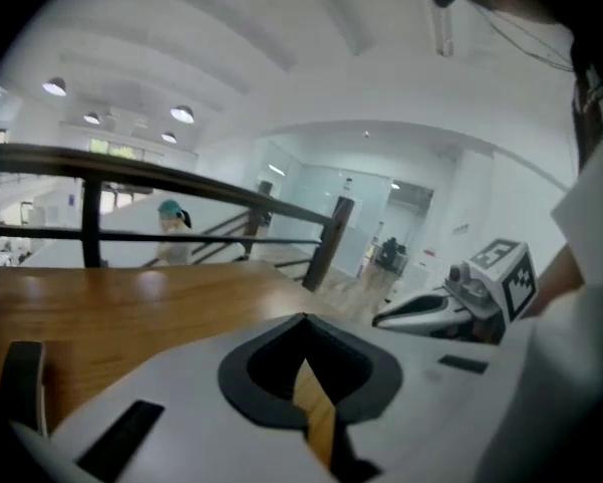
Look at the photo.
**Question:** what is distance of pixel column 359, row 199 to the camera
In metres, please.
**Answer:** It's 3.07 meters away.

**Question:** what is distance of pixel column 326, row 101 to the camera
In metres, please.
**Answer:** It's 1.47 meters away.

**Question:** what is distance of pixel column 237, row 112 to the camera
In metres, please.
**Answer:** It's 2.68 meters away.

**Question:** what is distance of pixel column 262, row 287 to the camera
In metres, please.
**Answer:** It's 0.46 meters away.

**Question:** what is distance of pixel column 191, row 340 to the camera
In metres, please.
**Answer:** It's 0.20 meters away.

